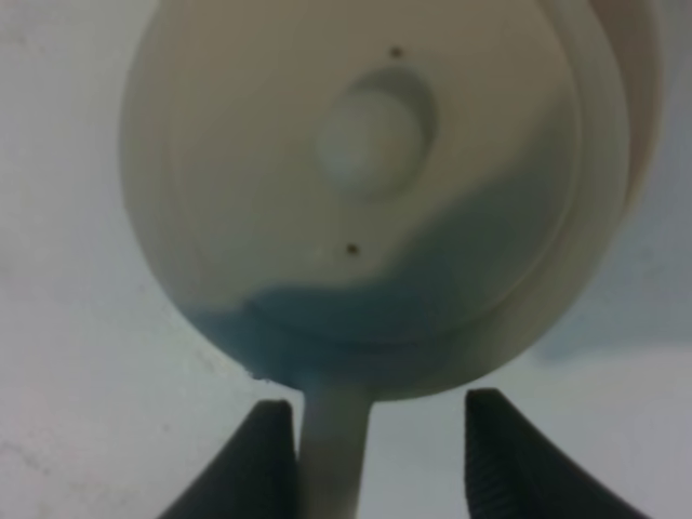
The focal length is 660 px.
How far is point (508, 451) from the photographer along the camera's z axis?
9.2cm

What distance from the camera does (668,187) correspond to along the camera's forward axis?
0.499ft

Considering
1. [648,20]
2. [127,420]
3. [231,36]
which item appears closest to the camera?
[231,36]

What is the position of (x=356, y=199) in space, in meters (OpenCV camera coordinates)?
(0.001, -0.010, 0.106)

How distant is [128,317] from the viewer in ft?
0.567

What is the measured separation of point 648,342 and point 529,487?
0.092 meters

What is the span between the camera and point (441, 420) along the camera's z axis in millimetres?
169

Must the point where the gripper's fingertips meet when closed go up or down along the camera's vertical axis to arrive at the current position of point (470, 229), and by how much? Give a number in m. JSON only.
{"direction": "up", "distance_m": 0.035}

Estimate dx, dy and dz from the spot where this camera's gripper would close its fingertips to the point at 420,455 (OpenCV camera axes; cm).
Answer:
(1.6, 2.1, 5.2)

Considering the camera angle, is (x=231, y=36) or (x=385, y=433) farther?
(x=385, y=433)

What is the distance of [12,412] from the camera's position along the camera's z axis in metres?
0.182

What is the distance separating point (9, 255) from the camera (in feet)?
0.564

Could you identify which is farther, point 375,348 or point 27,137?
point 27,137

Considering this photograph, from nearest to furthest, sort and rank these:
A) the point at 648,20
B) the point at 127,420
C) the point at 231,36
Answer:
the point at 231,36
the point at 648,20
the point at 127,420

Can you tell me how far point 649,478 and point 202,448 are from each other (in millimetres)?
116

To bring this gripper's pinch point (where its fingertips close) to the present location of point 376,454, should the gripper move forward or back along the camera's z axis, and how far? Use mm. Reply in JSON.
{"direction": "forward", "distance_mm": 53}

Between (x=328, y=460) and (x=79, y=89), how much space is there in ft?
0.362

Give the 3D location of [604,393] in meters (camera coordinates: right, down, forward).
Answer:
(0.063, 0.033, 0.164)

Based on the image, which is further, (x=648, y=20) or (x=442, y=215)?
(x=648, y=20)

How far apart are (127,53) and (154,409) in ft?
0.300

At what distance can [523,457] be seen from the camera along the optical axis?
9.0 cm

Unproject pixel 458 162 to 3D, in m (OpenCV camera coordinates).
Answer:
(0.018, -0.016, 0.106)

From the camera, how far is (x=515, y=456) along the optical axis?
0.298ft

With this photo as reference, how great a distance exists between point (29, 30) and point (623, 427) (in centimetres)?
17.4

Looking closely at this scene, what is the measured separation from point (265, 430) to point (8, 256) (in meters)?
0.106

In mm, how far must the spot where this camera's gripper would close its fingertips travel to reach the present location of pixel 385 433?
54

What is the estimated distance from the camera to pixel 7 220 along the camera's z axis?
17.0cm
